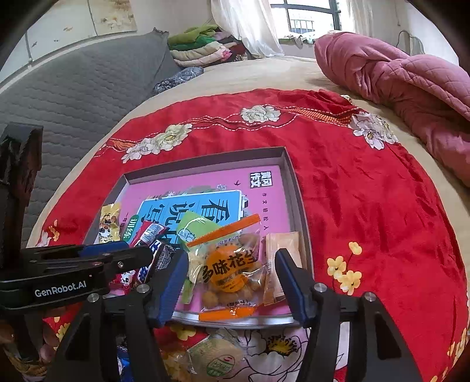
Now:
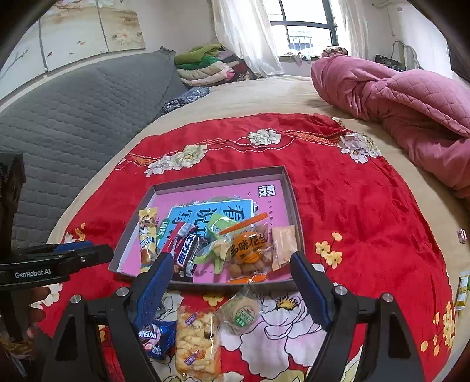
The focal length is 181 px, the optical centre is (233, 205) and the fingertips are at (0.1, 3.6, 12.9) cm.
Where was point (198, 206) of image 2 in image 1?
[172, 199]
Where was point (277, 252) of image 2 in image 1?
[272, 278]
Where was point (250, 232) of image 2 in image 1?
[232, 247]
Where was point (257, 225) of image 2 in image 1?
[244, 234]
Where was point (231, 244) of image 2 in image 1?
[203, 263]
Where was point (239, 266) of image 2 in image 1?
[215, 294]
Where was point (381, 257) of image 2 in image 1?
[408, 278]
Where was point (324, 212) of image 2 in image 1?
[339, 211]
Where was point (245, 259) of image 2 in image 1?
[223, 286]
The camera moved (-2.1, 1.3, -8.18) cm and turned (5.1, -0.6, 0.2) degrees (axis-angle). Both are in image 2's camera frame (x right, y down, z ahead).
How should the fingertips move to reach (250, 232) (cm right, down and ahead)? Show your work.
Match in image 1: (232, 247)
Lens distortion: small
Without the rotation = (232, 247) rotated by (-5.1, 0.6, -0.2) degrees = (234, 264)
Disparity in y = 264 − 232 = 32 px
Pixels from centre = 264 − 205 = 59 px
Depth = (focal length × move down − pixels from centre × move ahead) ÷ disparity = (181 × 1.3 − 59 × (-8.18)) ÷ 32 = (235.3 − (-482.62)) ÷ 32 = 717.92 ÷ 32 = 22.4 cm
Right of the camera = (x − centre x) × depth ÷ focal length = (250 − 233) × 22.4 ÷ 181 = 2.1 cm
Down from the camera = (y − centre y) × depth ÷ focal length = (232 − 205) × 22.4 ÷ 181 = 3.3 cm
Offset = (right, down, depth) − fingertips = (2.1, 3.3, 22.4) − (0.1, 3.6, 12.9) = (2.0, -0.3, 9.5) cm
Would closing now pinch that exact spot? no
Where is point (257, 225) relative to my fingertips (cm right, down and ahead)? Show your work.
Match in image 1: (244, 234)
Lens distortion: small
Without the rotation = (244, 234) rotated by (-5.1, 0.6, -0.2) degrees = (246, 251)
Disparity in y = 251 − 225 = 26 px
Pixels from centre = 251 − 205 = 46 px
Depth = (focal length × move down − pixels from centre × move ahead) ÷ disparity = (181 × 1.3 − 46 × (-8.18)) ÷ 26 = (235.3 − (-376.28)) ÷ 26 = 611.58 ÷ 26 = 23.5 cm
Right of the camera = (x − centre x) × depth ÷ focal length = (257 − 233) × 23.5 ÷ 181 = 3.1 cm
Down from the camera = (y − centre y) × depth ÷ focal length = (225 − 205) × 23.5 ÷ 181 = 2.6 cm
Offset = (right, down, depth) − fingertips = (3.1, 2.6, 23.5) − (0.1, 3.6, 12.9) = (3.0, -1.0, 10.6) cm
Would closing now pinch that exact spot? no
